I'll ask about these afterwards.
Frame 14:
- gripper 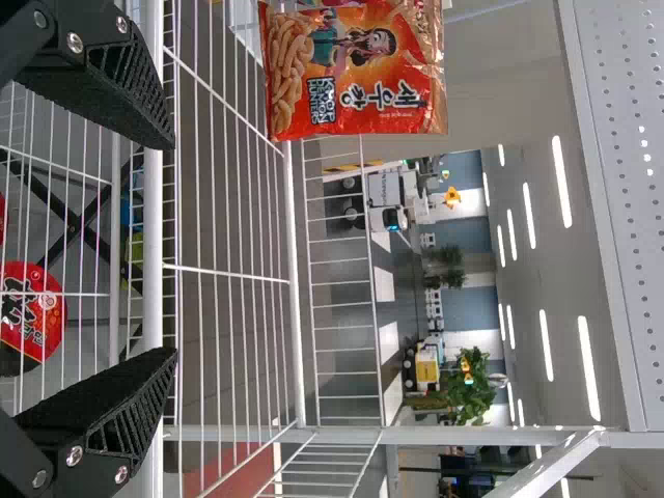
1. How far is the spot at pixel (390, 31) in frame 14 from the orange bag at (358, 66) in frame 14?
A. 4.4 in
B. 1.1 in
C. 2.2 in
C
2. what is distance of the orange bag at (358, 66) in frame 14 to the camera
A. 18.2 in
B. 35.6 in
A
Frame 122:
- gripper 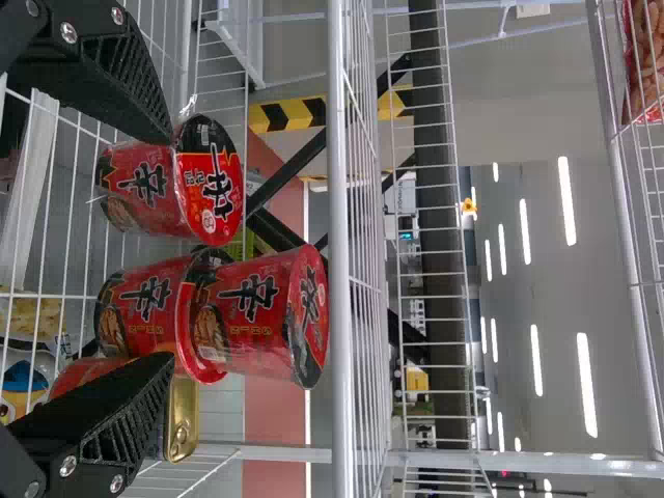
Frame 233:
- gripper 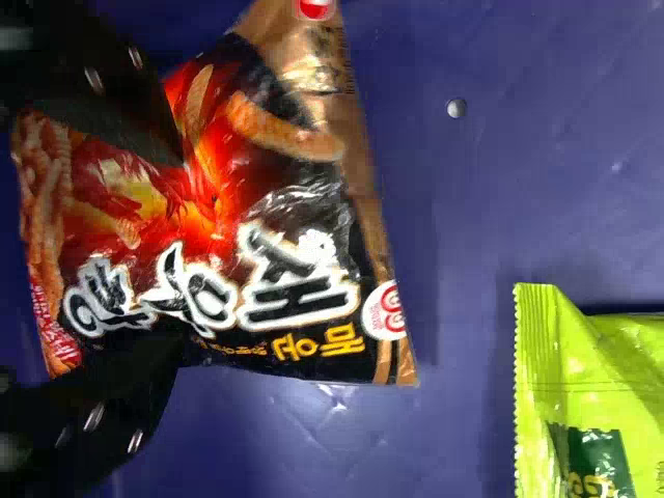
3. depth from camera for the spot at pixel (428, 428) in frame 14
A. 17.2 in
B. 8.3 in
A
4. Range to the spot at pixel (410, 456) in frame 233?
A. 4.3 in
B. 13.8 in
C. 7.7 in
C
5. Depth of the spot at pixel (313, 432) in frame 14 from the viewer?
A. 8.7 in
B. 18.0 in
B
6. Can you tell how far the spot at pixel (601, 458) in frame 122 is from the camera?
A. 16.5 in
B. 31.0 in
A
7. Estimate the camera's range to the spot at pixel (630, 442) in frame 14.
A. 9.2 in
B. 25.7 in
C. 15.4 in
C
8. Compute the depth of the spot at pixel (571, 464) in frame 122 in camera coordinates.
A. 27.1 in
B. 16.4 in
B
